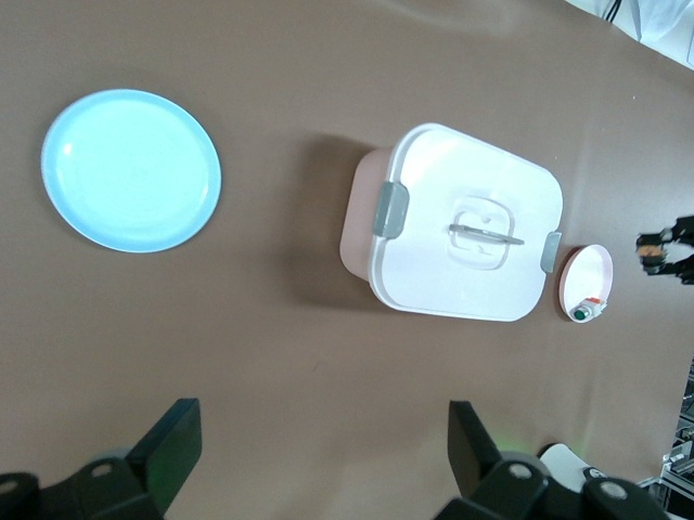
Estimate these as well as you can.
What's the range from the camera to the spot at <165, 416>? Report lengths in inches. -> approximately 5.3 in
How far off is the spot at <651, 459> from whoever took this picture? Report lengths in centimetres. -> approximately 132.1 cm
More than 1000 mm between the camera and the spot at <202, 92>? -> nope
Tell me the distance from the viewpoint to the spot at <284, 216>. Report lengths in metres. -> approximately 0.599 m
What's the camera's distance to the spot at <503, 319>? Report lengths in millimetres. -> approximately 637 mm
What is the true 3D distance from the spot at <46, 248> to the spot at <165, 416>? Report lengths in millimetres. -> approximately 445 mm
